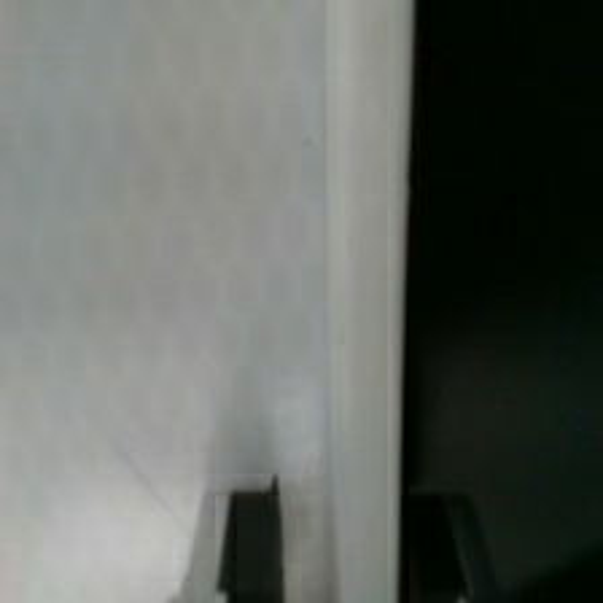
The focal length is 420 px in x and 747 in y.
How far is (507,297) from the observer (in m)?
0.07

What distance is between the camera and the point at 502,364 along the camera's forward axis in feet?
0.25

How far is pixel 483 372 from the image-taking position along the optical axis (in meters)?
0.08

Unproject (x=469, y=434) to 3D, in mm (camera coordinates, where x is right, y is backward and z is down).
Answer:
(30, -79, 14)

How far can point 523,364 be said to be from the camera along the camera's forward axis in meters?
0.08

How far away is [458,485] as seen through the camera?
0.264ft

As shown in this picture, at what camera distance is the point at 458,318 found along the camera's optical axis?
7.4 centimetres

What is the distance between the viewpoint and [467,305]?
7.4cm

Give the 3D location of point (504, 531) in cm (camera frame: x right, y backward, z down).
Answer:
(3.9, -8.3, 2.6)

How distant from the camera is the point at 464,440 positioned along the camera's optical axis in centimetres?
7.9

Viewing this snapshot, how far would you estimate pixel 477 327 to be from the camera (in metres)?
0.07

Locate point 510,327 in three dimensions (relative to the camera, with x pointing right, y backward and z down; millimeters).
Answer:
(36, -75, 3)
